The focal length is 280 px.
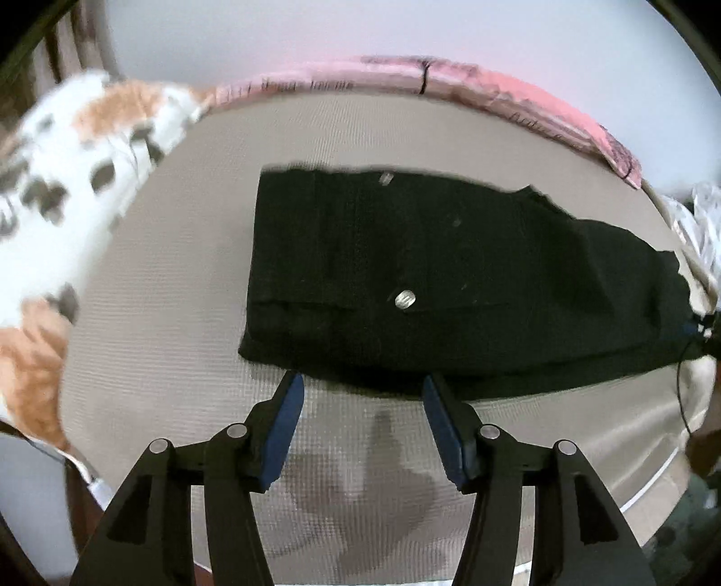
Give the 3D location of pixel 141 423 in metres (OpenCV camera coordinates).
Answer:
(-0.199, 0.107, 0.175)

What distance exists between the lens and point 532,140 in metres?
0.394

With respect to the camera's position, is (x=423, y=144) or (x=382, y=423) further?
(x=423, y=144)

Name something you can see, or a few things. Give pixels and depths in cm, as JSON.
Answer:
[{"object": "pink striped cloth", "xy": [518, 97], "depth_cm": 35.2}, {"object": "black denim pants", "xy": [433, 280], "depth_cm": 20.2}]

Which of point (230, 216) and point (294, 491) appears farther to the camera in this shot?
point (230, 216)

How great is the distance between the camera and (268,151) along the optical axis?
1.017ft

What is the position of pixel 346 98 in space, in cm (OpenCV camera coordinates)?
(-2.7, -34.1, 37.3)

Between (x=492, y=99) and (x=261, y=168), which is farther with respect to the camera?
(x=492, y=99)

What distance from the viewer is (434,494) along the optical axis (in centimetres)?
17.7

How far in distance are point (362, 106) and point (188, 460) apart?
476 mm

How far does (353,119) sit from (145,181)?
12.56 inches

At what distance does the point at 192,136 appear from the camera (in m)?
0.327

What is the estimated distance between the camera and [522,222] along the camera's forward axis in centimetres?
23.9

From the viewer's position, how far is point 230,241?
0.827 ft

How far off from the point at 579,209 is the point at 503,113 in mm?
242

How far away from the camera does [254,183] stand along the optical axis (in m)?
0.285

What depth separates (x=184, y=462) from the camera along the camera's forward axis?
0.063 meters

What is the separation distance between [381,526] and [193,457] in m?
0.172
